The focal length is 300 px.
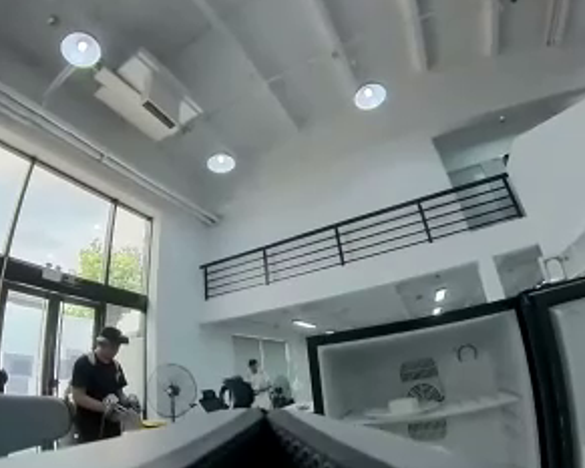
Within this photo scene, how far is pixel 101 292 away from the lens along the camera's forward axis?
409.0cm

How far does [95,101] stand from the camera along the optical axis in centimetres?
412.7

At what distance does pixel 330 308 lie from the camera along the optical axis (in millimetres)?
5334

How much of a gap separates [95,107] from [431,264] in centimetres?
589.6

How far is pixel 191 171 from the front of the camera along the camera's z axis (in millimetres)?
6222

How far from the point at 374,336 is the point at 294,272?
4.889 meters

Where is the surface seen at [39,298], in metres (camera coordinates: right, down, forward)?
(-3.404, 0.812, 3.243)

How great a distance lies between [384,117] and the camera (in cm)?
561.6

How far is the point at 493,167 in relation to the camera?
187.09 inches

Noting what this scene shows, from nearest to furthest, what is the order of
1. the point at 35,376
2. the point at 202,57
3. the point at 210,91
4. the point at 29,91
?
the point at 35,376 < the point at 29,91 < the point at 202,57 < the point at 210,91

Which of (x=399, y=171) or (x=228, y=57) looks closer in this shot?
(x=228, y=57)

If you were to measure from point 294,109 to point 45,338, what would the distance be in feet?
18.226

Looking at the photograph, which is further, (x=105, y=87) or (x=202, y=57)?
(x=202, y=57)

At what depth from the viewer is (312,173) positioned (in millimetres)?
5890

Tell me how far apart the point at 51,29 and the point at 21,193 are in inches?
93.60

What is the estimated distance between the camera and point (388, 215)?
508.2 centimetres

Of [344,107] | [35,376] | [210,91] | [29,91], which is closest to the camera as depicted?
[35,376]

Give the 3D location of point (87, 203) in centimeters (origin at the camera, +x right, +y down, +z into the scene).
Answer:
(-332.6, -54.9, 433.7)

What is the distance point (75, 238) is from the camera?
3.970 metres

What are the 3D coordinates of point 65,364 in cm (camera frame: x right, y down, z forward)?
(-308.2, 174.1, 324.8)

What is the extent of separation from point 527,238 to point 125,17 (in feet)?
21.523

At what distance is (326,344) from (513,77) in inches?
258.91

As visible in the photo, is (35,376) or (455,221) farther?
(455,221)
